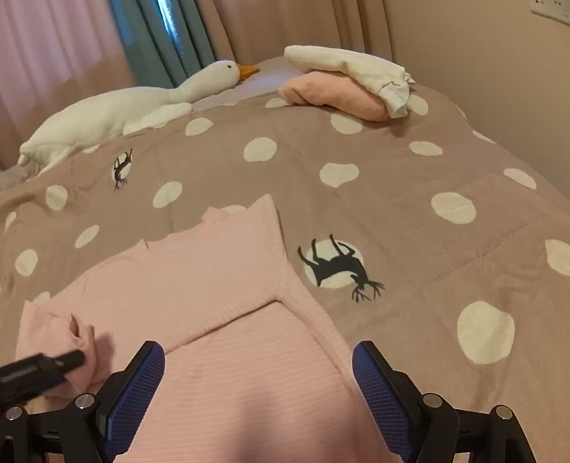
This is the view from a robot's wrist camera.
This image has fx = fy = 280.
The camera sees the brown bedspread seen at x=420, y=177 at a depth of 405 millimetres.
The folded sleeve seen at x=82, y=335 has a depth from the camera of 251 millimetres.
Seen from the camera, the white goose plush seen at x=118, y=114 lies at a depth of 654 millimetres.
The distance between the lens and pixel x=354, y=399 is 189 millimetres.
